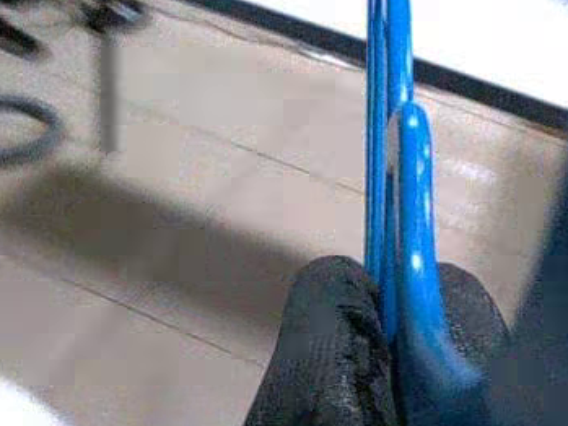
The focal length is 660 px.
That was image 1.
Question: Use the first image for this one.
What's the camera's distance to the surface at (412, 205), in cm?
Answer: 7.6

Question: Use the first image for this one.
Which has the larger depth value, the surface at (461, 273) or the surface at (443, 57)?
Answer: surface at (443, 57)

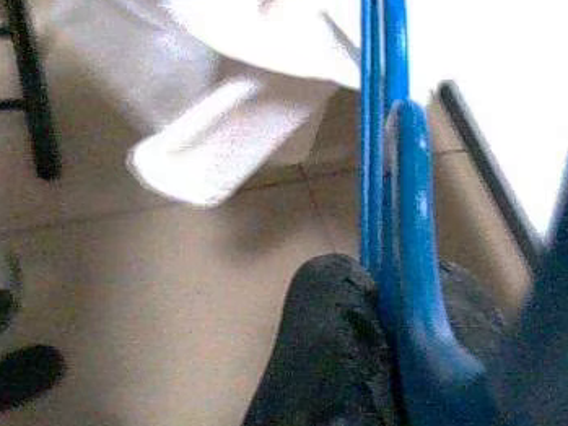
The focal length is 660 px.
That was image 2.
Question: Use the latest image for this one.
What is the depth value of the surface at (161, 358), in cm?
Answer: 86.7

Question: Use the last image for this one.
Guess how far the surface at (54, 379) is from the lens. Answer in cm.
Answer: 75.8

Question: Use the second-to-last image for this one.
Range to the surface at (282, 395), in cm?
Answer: 6.4

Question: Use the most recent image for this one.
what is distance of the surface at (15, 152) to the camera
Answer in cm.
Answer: 95.3

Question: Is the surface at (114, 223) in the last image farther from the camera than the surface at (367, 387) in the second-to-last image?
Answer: Yes.

